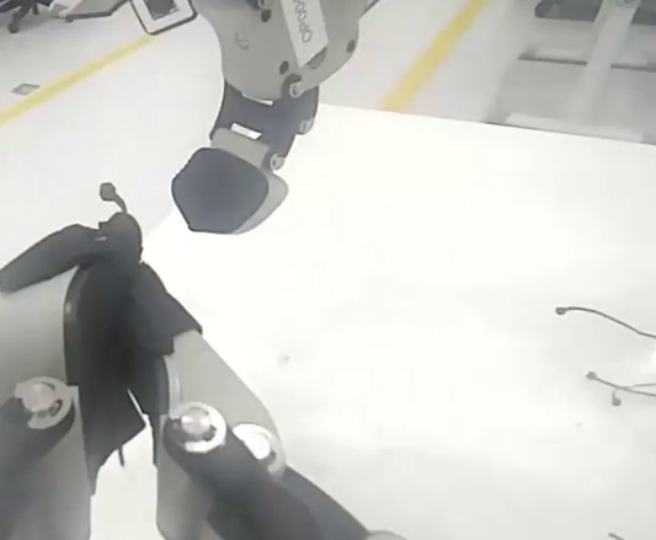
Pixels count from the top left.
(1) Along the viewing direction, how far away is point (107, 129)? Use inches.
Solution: 83.9 in
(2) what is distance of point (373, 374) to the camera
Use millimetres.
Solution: 441 mm
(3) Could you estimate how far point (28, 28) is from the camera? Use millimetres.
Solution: 3073 mm
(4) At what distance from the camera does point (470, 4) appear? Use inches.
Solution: 139.1 in
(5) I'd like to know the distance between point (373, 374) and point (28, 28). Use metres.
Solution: 3.606 m
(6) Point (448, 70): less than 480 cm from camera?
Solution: Yep
